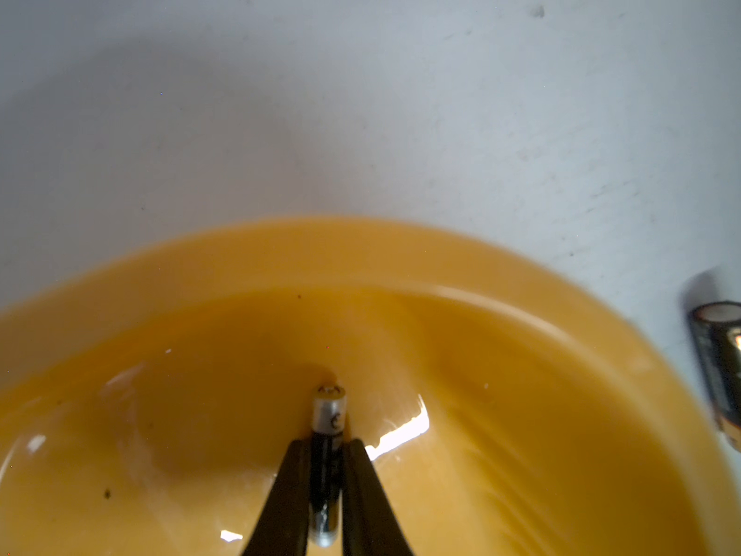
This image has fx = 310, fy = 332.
Question: Estimate depth: the single slim black-and-silver battery @ (326, 465).
Answer: about 9 centimeters

